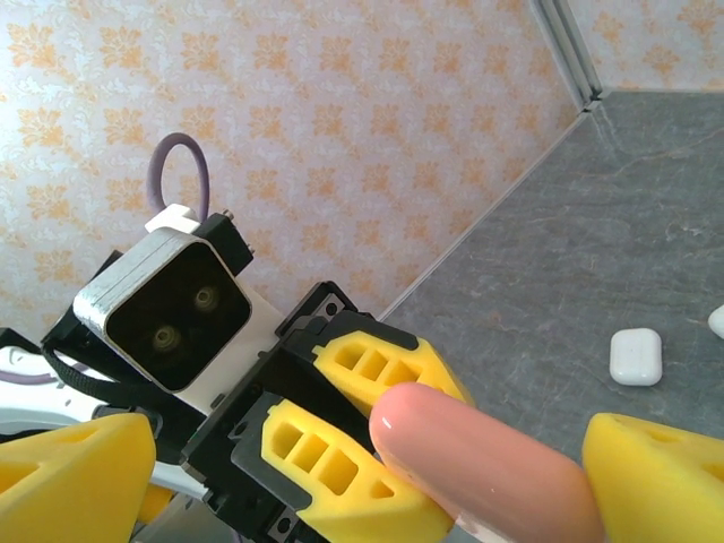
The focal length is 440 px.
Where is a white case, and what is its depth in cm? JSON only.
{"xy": [636, 354], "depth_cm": 42.5}
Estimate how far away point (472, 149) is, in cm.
78.7
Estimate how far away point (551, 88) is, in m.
0.799
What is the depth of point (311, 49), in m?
0.633
